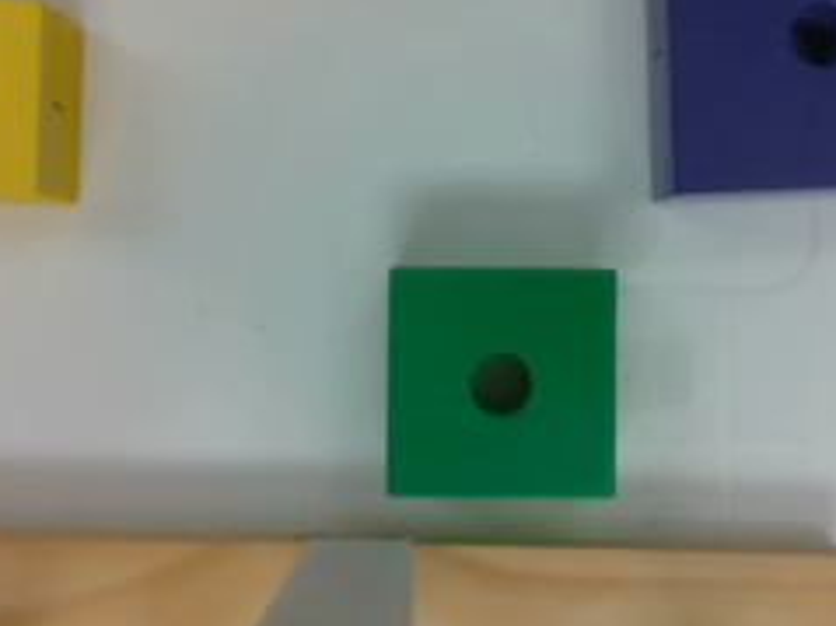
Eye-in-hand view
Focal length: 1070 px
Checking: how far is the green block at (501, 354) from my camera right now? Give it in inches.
It's about 10.8in away.
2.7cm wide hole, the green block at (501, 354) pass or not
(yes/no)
no
